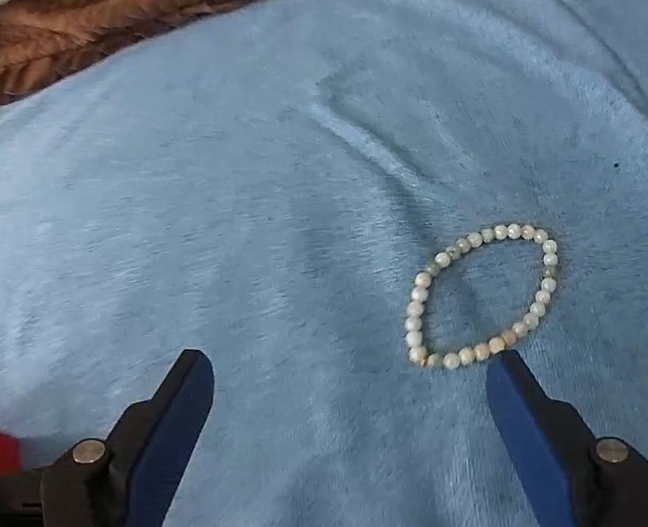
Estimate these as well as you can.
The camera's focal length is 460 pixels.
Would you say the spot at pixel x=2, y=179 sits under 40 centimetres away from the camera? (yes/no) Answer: yes
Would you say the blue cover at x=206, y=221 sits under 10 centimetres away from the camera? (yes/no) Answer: no
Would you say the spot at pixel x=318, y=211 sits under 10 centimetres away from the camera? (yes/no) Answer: no
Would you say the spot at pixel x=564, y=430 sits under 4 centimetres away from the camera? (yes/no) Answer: no
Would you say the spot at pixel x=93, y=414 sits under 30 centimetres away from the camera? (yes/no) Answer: yes
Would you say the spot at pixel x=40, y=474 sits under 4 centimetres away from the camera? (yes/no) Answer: no
